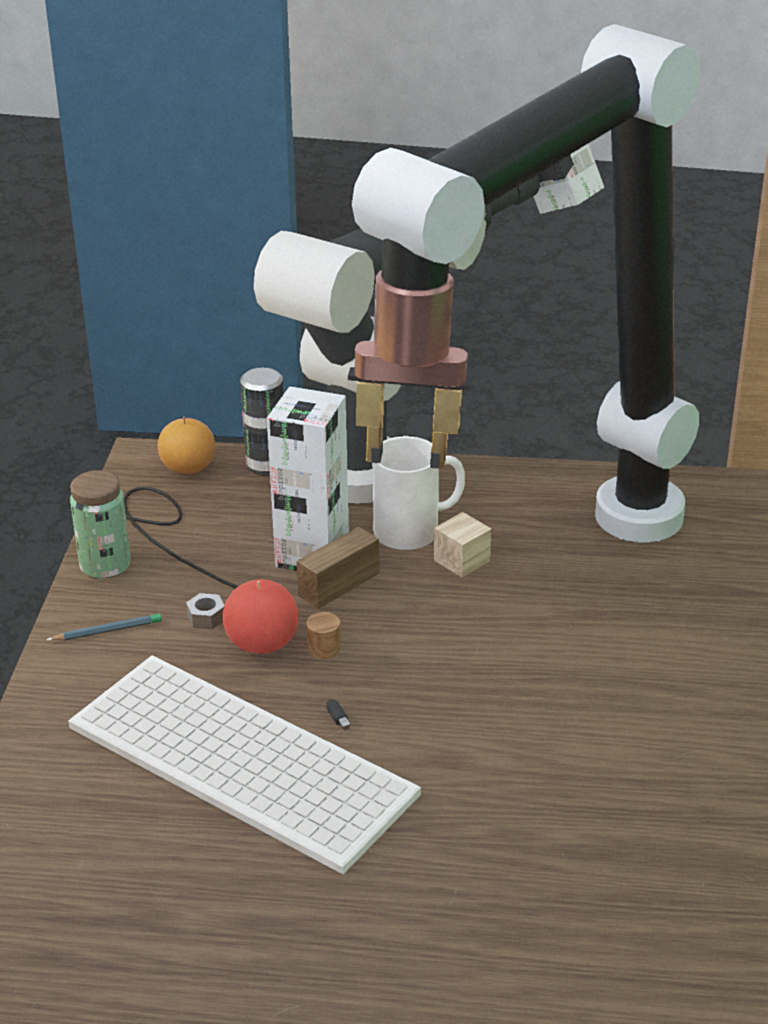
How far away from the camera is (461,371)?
159.6 centimetres

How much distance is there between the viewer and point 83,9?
339.2cm

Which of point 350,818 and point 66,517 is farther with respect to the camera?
point 66,517

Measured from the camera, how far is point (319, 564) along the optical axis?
190.9 cm

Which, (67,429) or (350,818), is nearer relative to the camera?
(350,818)

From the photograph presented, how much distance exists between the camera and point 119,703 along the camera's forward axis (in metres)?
1.769

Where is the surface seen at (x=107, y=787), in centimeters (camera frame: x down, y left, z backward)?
(27.8, 27.9, -168.9)

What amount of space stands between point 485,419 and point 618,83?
2379mm

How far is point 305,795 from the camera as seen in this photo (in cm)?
165.6

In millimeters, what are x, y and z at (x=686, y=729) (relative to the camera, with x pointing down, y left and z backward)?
(227, -316, -1752)

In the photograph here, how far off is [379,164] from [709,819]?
2.321ft

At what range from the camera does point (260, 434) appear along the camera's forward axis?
211.3 centimetres

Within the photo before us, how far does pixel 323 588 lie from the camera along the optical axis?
191.4cm

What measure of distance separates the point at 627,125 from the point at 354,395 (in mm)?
504

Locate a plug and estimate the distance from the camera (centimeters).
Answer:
(337,714), 175.7 centimeters

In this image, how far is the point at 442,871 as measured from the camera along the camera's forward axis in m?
1.592

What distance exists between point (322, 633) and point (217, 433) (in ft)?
7.090

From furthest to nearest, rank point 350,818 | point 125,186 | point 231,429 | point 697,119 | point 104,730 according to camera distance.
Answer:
point 697,119, point 231,429, point 125,186, point 104,730, point 350,818

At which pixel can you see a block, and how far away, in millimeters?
(338, 567), 1918 millimeters
